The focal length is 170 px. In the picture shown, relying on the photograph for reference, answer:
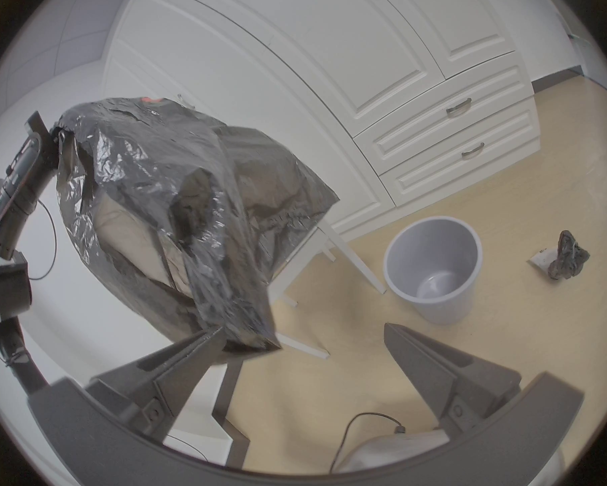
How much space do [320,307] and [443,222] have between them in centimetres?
62.4

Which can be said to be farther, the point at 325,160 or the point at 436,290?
the point at 325,160

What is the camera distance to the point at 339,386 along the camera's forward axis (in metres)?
0.49

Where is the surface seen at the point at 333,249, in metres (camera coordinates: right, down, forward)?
(0.178, 0.037, 1.014)

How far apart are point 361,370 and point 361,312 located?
8.46 inches

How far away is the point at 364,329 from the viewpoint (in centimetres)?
57.6

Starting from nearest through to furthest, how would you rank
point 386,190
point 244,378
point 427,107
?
1. point 427,107
2. point 386,190
3. point 244,378

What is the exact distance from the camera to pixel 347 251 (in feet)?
1.64

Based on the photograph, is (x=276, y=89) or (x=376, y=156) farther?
(x=376, y=156)

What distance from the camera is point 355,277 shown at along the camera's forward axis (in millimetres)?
766

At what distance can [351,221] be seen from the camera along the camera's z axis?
33.47 inches

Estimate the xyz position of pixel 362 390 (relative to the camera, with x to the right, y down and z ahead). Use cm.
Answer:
(18.7, 46.3, 42.9)

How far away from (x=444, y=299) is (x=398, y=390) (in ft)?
1.09

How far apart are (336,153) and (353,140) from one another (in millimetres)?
82

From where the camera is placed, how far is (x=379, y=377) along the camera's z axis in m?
0.43

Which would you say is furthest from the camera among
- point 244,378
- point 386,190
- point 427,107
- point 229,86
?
point 244,378

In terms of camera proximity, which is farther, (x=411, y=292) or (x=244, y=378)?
(x=244, y=378)

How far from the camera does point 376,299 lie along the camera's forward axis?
24.55 inches

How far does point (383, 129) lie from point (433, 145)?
0.658 feet

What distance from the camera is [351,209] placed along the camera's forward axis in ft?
2.62

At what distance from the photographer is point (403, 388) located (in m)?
0.36

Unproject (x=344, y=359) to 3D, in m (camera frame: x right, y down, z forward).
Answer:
(0.148, 0.418, 0.551)

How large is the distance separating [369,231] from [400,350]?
862 mm
